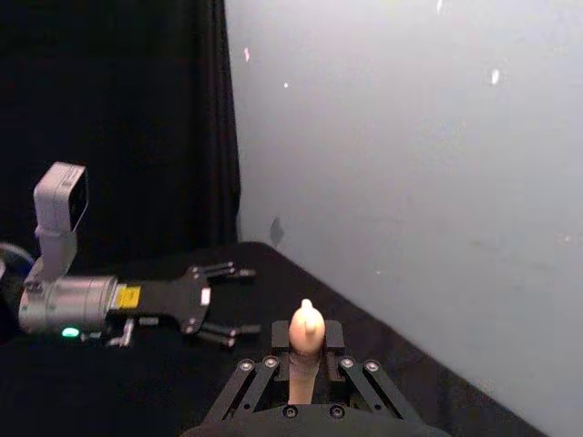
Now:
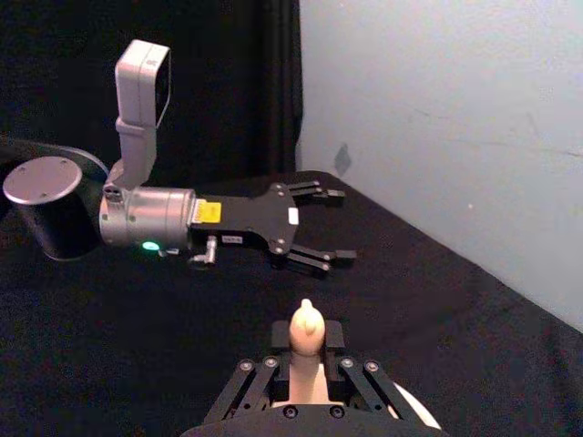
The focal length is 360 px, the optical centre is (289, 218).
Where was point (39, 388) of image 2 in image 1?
out of view
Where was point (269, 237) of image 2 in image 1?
[181, 317]
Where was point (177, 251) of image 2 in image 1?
[99, 334]
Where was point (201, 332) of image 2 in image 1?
[123, 414]
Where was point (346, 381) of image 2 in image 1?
on the gripper
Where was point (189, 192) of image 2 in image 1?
[110, 279]
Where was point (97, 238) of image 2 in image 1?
[17, 327]
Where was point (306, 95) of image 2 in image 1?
[242, 172]
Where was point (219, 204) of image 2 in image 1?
[138, 288]
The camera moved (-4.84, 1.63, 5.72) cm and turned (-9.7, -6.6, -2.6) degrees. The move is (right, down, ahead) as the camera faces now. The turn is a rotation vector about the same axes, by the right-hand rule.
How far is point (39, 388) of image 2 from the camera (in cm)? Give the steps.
Same point in image 1: out of view, so can't triangulate
Depth by eye: about 30.0 cm
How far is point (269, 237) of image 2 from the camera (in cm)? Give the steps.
Same point in image 1: (181, 317)
Lens distortion: small
Corrected for the turn = (181, 317) rotated by (9.7, 6.6, 2.6) degrees = (225, 248)
Shift in x = 225 - 269 = -44 px
Pixels from centre = 225 - 289 = -64 px
Depth = (focal length * move right - pixels from centre * move ahead) / shift = (360 * (-4.84) - (-64) * 5.72) / (-44) = (-1742.4 - (-366.08)) / (-44) = -1376.32 / (-44) = 31.3 cm
